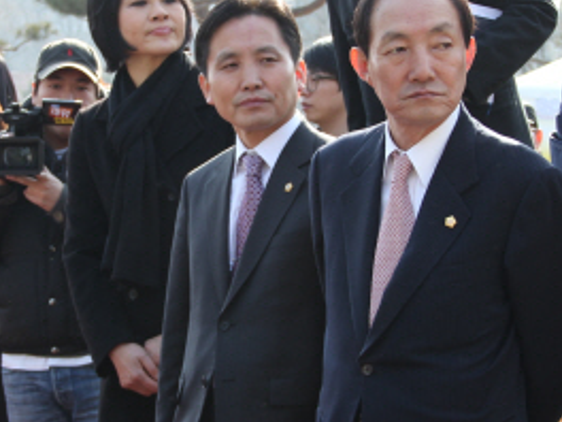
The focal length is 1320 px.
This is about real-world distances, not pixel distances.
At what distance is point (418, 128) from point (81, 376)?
2011 mm

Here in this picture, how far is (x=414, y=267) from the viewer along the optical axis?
8.21ft

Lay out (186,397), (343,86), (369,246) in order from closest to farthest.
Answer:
(369,246)
(186,397)
(343,86)

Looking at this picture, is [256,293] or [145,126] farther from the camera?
[145,126]

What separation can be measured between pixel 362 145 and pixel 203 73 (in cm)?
80

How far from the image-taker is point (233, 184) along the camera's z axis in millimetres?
3276

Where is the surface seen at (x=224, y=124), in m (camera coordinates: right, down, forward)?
(-0.17, -0.26, 3.97)

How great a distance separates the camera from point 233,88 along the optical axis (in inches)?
129

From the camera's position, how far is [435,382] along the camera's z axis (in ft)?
8.06

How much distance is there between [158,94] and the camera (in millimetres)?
3909

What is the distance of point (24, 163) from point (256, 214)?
1.37 meters

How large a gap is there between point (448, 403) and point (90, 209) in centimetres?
176

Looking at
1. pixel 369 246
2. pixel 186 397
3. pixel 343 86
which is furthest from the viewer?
pixel 343 86

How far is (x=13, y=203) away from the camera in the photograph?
439cm

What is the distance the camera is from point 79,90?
487 cm

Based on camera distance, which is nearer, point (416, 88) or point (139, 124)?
point (416, 88)

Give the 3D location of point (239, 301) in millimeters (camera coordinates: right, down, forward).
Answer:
(-95, 208, 3021)

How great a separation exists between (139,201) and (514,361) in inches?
60.8

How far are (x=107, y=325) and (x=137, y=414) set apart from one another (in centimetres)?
27

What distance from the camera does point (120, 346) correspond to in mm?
3672

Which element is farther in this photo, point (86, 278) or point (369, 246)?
point (86, 278)

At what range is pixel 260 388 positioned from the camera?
292cm

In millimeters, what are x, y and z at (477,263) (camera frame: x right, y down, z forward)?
(372, 99, 2501)
